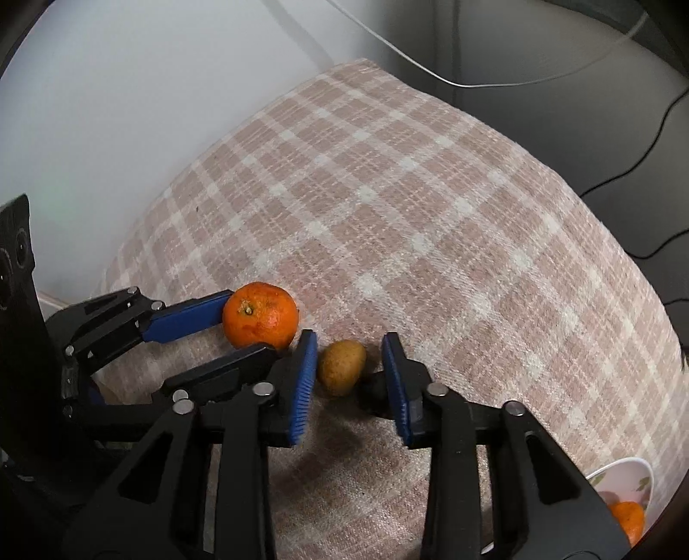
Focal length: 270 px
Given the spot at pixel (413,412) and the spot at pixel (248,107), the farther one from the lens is the spot at pixel (248,107).
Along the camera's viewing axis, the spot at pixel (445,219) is 14.6 centimeters out.
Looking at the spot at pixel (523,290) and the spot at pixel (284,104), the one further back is the spot at pixel (284,104).
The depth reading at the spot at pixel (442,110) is 17.9 centimeters.
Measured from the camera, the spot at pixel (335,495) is 10.2 centimeters away.
